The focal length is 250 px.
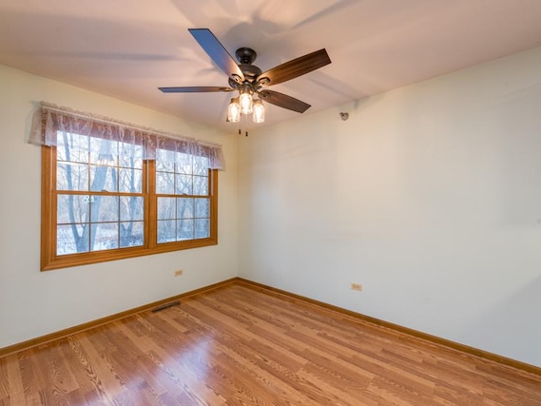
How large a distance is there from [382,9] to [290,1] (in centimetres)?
60

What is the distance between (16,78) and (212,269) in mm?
3147

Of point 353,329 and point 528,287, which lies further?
point 353,329

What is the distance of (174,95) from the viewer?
2.79 metres

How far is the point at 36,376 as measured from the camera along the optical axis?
1.94 meters

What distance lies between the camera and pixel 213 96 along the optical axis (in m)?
2.81

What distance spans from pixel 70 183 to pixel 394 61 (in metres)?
3.37

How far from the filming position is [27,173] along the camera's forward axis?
7.63 feet

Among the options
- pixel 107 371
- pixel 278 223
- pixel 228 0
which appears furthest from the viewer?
pixel 278 223

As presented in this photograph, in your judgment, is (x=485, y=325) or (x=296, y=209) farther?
(x=296, y=209)

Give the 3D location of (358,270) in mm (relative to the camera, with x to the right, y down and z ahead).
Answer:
(1050, 804, 3018)

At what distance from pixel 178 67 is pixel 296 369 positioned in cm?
282

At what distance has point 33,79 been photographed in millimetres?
2358

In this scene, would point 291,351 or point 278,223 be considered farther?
point 278,223

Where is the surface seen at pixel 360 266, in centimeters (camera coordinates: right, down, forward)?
(107, 75, 300)

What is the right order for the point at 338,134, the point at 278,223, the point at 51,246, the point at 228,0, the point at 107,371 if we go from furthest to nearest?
the point at 278,223
the point at 338,134
the point at 51,246
the point at 107,371
the point at 228,0

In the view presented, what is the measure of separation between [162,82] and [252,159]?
6.27 ft

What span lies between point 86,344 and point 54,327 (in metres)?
0.41

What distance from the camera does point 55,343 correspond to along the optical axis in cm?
238

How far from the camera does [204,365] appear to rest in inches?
83.4

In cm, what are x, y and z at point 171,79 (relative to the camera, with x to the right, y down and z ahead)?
(-98, -122, 246)

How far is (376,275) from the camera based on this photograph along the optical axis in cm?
289

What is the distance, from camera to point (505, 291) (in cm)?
219
